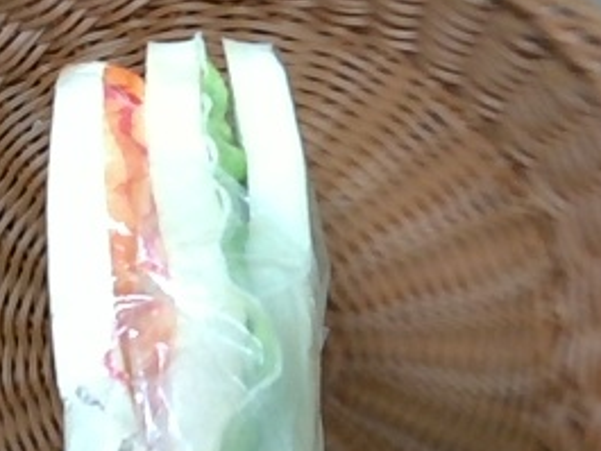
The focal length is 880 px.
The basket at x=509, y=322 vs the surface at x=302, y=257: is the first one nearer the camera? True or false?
false
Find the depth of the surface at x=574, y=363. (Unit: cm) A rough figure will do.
27 centimetres
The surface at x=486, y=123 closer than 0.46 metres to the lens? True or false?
true
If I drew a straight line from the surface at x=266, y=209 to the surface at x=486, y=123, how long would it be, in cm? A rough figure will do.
15 centimetres
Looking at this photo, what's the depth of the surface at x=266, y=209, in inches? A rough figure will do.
6 inches
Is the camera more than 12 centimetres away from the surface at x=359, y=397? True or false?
true
